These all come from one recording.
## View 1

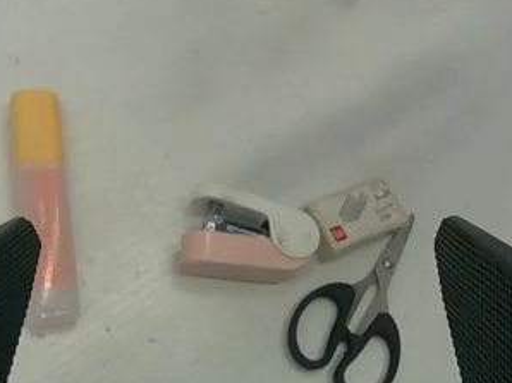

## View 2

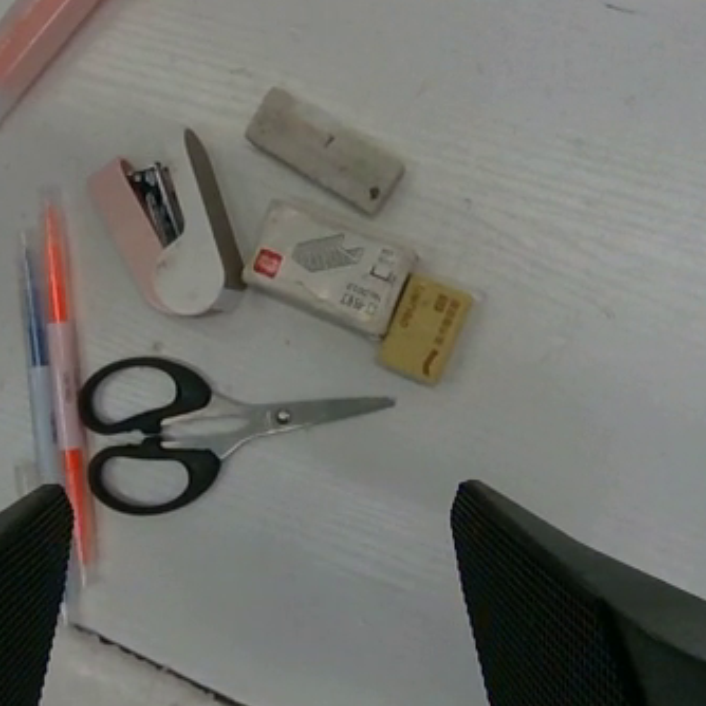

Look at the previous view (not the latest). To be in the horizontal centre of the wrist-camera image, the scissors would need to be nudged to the left.
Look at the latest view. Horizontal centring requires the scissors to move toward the right.
